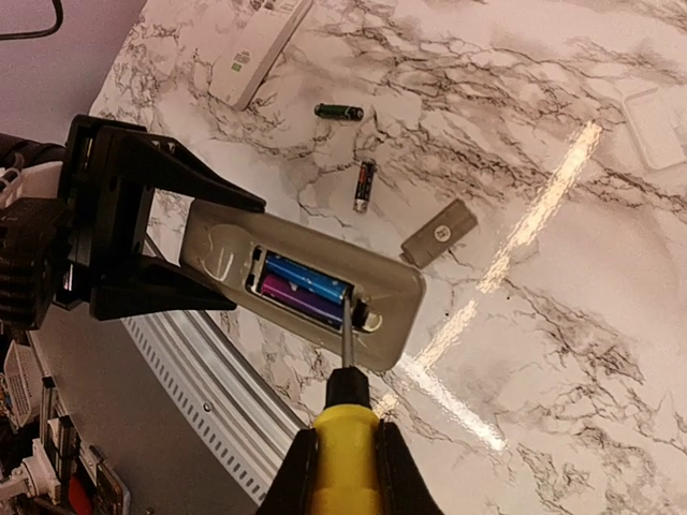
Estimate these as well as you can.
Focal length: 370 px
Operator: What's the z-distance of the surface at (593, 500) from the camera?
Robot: 18.8 centimeters
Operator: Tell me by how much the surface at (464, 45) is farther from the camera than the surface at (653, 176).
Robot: 6.3 centimeters
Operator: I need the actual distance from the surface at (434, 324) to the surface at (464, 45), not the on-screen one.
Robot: 21.5 centimeters
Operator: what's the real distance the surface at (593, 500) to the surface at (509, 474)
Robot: 7.5 centimeters
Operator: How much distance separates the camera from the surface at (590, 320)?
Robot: 20.4 centimeters
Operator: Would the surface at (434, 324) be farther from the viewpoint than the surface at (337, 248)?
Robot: Yes
